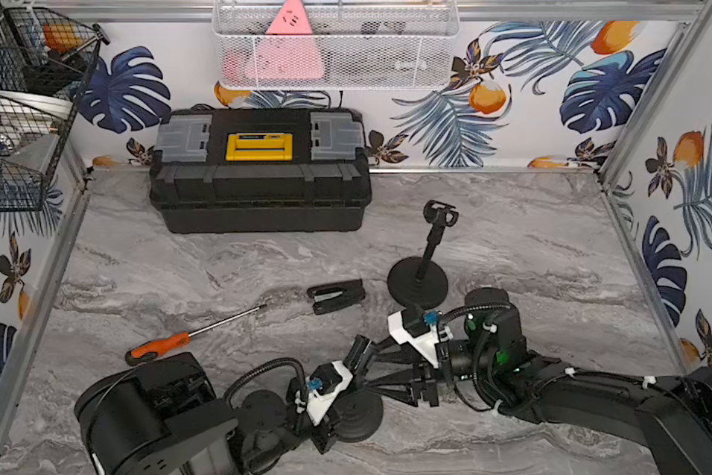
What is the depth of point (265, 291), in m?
1.04
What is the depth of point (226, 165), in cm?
101.3
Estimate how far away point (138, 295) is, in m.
1.04
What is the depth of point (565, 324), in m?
1.01
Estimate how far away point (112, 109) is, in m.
1.15
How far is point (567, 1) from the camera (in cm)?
95.8
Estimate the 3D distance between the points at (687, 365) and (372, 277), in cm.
58.7
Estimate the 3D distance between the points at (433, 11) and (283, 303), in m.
0.57
